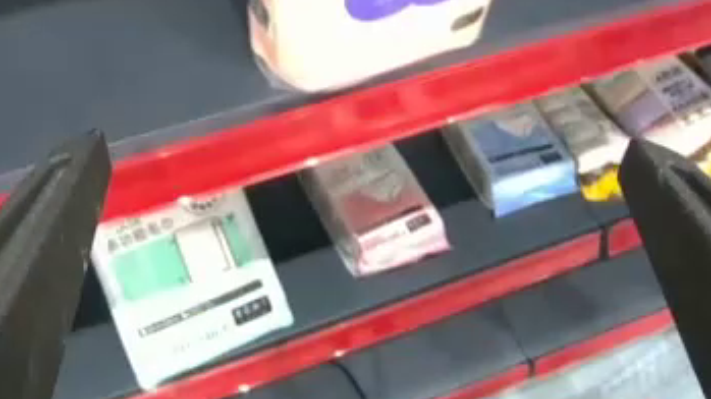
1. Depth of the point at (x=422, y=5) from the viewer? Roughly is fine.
0.38 m
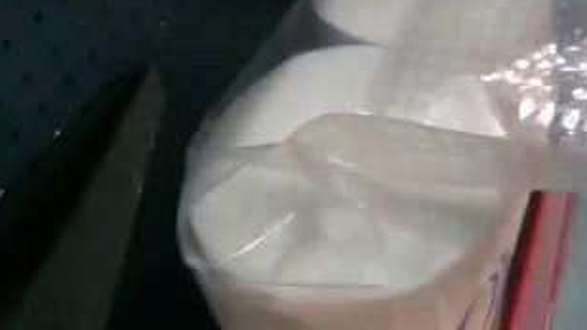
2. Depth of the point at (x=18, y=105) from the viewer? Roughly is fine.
0.41 m
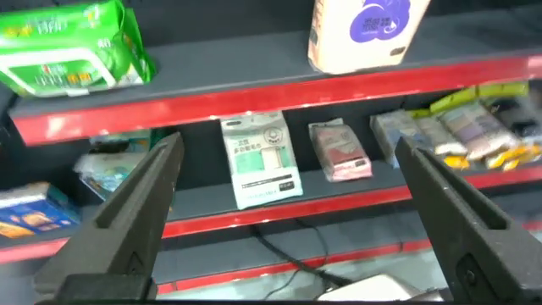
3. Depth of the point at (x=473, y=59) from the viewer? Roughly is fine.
0.43 m
